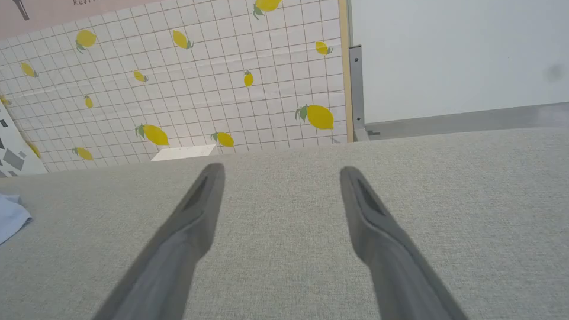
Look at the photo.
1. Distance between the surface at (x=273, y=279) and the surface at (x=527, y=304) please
Just about 0.178 m.
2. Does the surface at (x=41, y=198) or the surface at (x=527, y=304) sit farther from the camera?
the surface at (x=41, y=198)
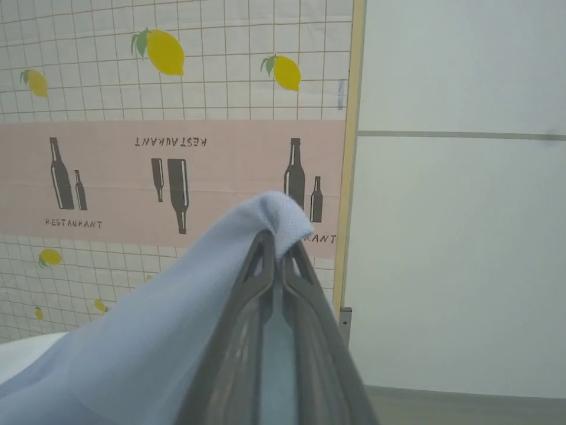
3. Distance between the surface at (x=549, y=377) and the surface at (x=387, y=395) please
Just about 0.482 m.
